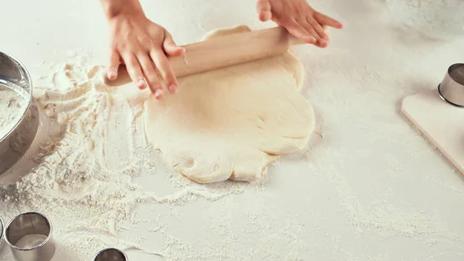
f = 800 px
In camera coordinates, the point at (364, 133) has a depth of 47.1 inches.
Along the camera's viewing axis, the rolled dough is 46.2 inches out.
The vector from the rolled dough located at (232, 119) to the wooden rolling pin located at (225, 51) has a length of 4.3 inches.
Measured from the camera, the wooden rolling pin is 47.4 inches away.
